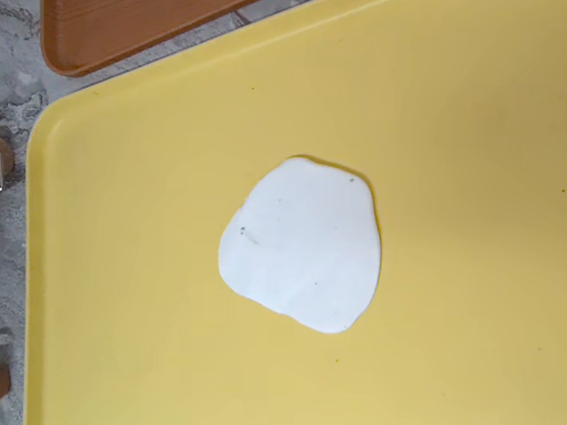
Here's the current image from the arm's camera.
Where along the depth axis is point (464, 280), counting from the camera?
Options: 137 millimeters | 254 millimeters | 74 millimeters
254 millimeters

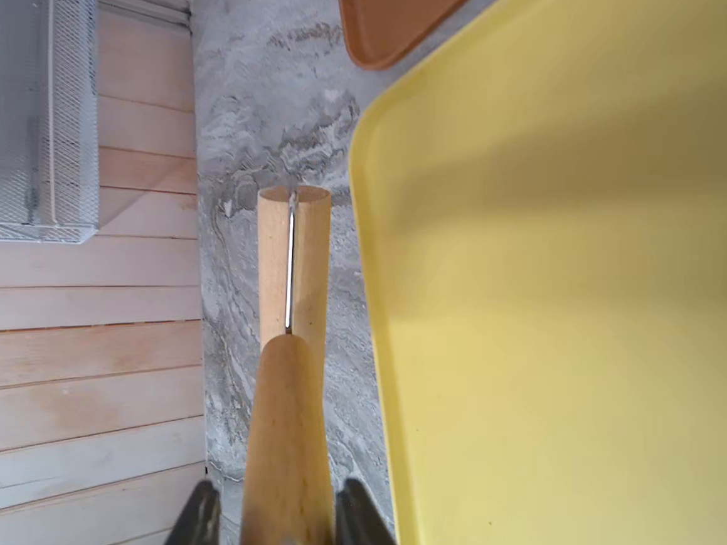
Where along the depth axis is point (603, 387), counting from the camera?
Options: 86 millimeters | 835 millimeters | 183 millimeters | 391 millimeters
183 millimeters

